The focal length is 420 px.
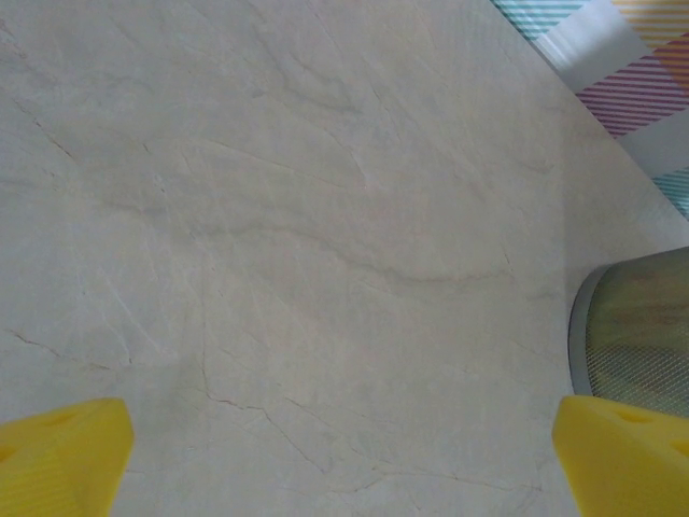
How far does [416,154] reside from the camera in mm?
359

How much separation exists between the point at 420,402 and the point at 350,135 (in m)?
0.211

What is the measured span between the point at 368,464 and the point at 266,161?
0.220 metres

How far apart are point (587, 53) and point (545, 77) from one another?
4.9cm

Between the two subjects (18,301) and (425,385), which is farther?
(425,385)

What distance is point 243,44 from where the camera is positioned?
0.299 m

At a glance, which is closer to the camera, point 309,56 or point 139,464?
point 139,464

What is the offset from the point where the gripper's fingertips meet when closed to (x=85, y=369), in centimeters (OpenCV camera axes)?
(-13.4, 2.3, 12.8)

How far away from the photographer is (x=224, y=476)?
9.56 inches

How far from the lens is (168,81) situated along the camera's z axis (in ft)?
0.881

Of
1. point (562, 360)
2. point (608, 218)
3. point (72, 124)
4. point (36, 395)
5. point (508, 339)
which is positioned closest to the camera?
point (36, 395)

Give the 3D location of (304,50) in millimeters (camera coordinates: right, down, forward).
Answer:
(-26, -161, 323)

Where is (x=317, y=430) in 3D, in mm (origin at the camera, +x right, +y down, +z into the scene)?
(-14, 111, 274)

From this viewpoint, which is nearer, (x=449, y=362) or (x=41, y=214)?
(x=41, y=214)

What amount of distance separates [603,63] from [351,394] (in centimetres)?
45.8

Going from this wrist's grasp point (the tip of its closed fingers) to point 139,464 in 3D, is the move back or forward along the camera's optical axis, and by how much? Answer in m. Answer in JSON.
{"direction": "forward", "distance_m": 0.131}

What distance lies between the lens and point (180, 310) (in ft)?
0.813

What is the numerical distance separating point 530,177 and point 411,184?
6.17 inches

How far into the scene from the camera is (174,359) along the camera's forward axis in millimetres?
242

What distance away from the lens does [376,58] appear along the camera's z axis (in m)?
0.357

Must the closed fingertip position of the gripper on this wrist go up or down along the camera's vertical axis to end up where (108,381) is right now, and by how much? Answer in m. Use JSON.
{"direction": "down", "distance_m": 0.030}

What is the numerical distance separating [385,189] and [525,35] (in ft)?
0.971

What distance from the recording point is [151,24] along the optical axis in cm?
27.0

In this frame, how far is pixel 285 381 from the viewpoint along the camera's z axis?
270 millimetres

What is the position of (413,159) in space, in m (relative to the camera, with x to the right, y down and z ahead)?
(0.064, -0.084, 0.356)

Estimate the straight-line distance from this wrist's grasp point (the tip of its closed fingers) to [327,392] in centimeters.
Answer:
19.7

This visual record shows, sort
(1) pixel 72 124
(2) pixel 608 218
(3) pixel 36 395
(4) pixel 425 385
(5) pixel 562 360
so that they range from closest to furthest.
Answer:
(3) pixel 36 395 < (1) pixel 72 124 < (4) pixel 425 385 < (5) pixel 562 360 < (2) pixel 608 218
